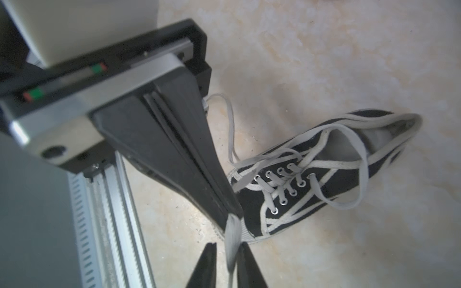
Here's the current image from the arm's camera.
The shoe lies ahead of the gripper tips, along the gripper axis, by 8.6 cm.
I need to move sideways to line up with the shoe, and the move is 6.4 cm right.
